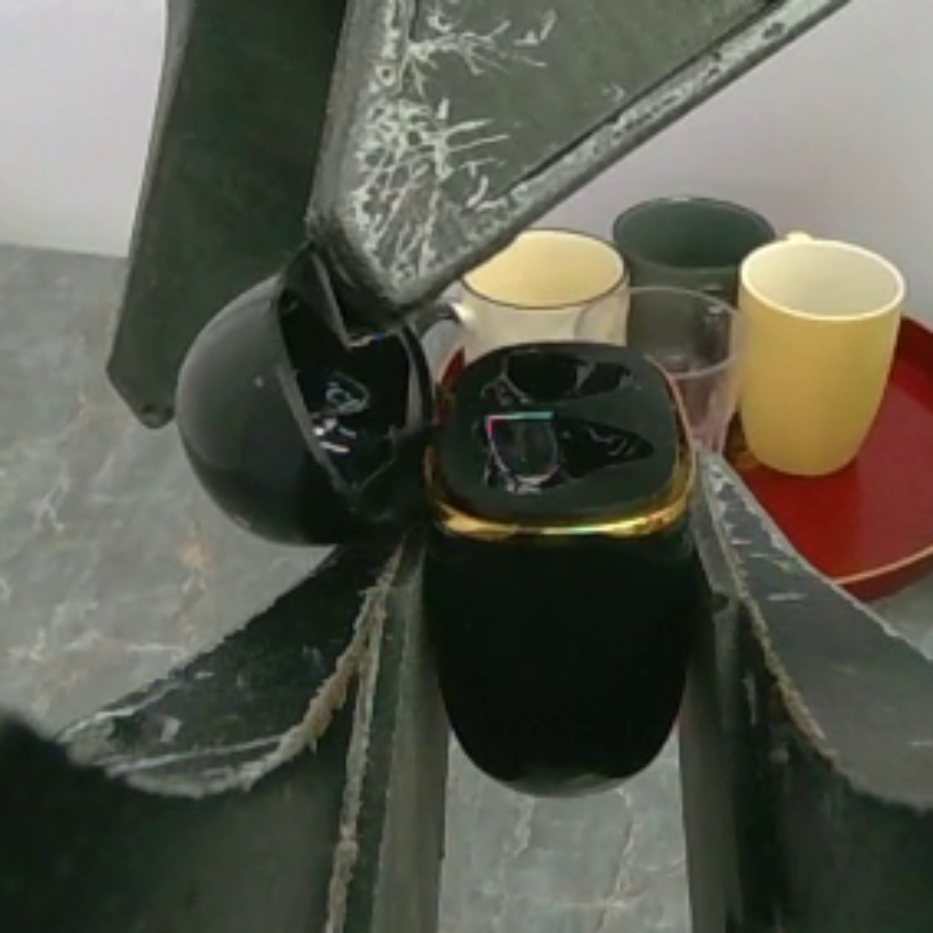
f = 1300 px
- how long the yellow cup located at (819, 301) is?
A) 3 inches
B) 5 inches
C) 2 inches
D) 1 inch
- B)
- Does the yellow cup located at (819, 301) stretch wider than 2 inches?
A) Yes
B) No
- A)
- How far is the red tray from me, looking through this camera?
A) 25 inches
B) 9 inches
C) 15 inches
- A)
- Depth reading at the yellow cup located at (819, 301)?
A) 26 inches
B) 44 inches
- A)
- Using depth, how far is the yellow cup located at (819, 301) from the red tray located at (878, 519)?
A) 9 inches
B) 19 inches
C) 2 inches
D) 4 inches
- D)
